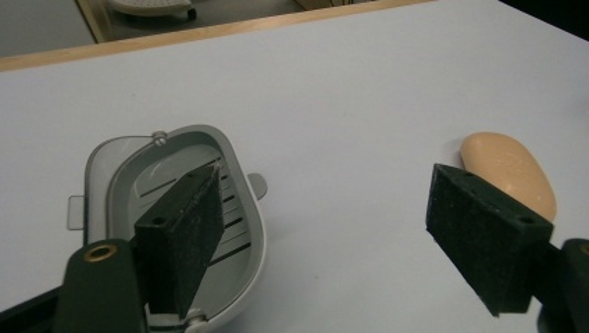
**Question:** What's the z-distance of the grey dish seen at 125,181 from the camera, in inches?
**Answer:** That's 7.5 inches.

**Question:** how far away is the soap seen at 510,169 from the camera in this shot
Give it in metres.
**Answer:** Around 0.224 metres.

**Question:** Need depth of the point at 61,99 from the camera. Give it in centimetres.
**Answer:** 29.4 centimetres or so.

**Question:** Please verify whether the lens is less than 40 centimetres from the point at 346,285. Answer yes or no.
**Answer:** yes

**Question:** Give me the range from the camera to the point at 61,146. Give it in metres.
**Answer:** That's 0.254 metres.

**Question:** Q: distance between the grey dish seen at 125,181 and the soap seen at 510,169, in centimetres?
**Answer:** That's roughly 27.1 centimetres.

